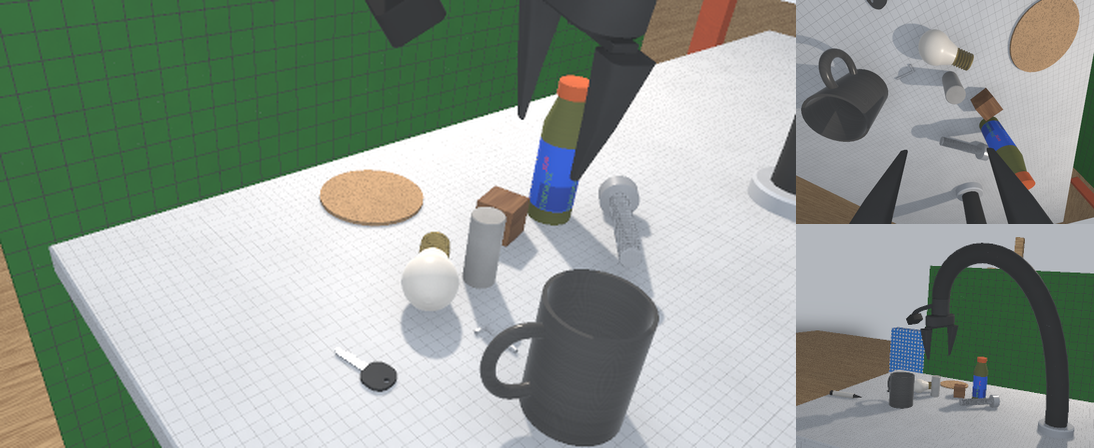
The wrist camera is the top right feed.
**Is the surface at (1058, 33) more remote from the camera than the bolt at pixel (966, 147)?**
No.

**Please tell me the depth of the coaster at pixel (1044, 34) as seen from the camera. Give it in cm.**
20.7 cm.

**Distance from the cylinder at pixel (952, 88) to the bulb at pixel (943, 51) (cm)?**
4.8 cm.

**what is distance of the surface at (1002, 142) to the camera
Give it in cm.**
22.8 cm.

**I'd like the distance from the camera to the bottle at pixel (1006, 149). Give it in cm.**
21.6 cm.

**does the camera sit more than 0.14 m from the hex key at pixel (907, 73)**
Yes.

